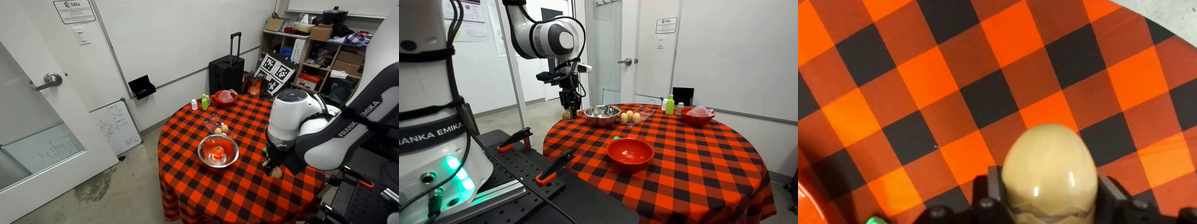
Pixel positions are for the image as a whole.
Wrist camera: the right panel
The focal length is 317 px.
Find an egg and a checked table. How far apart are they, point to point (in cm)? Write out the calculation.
Egg: at (1049, 159), depth ≈ 13.6 cm
Checked table: at (965, 60), depth ≈ 27.8 cm
Difference across the image ≈ 9.5 cm
Depth difference = 27.8 − 13.6 = 14.2 cm
Straight-line distance = √(difference across the image² + depth difference²) = √(9.5² + 14.2²) = 17.1 cm
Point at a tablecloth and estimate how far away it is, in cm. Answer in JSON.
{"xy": [926, 79], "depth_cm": 28.3}
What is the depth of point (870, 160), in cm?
30.6
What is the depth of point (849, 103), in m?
0.29
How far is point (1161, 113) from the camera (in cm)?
28.3
